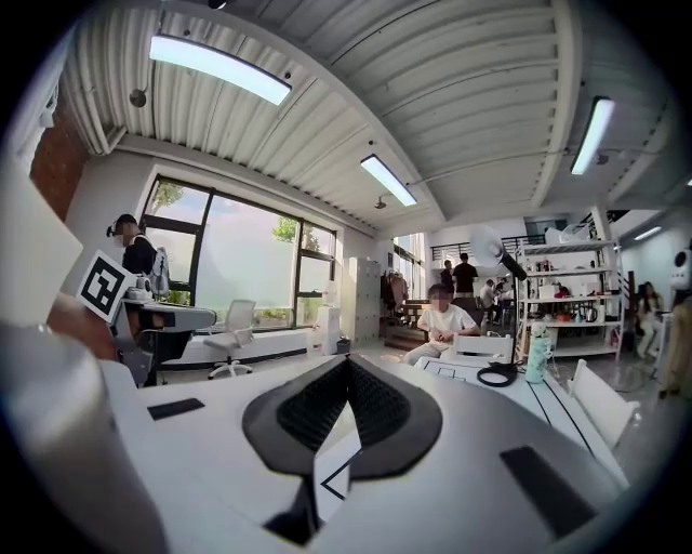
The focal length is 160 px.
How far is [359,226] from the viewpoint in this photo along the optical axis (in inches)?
152.64

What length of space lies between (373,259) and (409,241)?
5.699ft

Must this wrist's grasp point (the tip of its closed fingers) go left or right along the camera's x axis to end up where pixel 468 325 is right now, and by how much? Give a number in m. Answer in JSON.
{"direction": "right", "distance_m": 1.148}

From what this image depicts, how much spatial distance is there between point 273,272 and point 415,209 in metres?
3.108

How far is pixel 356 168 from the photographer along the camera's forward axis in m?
2.127

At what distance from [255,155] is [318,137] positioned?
925 millimetres

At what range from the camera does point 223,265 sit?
211.5 cm

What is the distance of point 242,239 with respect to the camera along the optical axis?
234.6cm

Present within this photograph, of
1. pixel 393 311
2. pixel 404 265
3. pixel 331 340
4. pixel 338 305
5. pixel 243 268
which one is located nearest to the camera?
pixel 243 268

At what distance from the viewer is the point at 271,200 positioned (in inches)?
96.12

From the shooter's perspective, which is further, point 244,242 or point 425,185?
point 244,242

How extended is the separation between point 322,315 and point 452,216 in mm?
3351

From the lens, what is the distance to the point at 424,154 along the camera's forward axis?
172.4 centimetres

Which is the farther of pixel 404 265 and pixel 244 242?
pixel 404 265

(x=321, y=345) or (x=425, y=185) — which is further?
(x=321, y=345)

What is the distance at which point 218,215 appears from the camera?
2.046m

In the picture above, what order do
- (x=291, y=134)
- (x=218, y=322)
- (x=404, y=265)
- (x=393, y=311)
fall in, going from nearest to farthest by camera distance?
1. (x=291, y=134)
2. (x=218, y=322)
3. (x=393, y=311)
4. (x=404, y=265)

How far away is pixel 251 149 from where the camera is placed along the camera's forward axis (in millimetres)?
1647

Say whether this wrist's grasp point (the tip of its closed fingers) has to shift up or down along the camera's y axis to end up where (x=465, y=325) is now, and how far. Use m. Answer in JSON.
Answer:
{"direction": "down", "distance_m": 0.428}

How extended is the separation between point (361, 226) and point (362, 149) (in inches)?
86.79

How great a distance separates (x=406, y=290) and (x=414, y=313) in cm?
102.6

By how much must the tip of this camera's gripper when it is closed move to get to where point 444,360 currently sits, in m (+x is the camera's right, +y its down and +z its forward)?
(0.477, 0.370, 0.579)

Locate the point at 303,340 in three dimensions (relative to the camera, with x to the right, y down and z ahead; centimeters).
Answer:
(-82.4, 115.8, 273.4)

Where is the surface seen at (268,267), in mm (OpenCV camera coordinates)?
(-1413, -130, 2679)

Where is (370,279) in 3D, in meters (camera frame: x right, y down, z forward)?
(0.454, 0.098, 3.546)

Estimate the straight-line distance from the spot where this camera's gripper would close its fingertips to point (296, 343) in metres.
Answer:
2.905

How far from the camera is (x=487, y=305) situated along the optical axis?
3.590 m
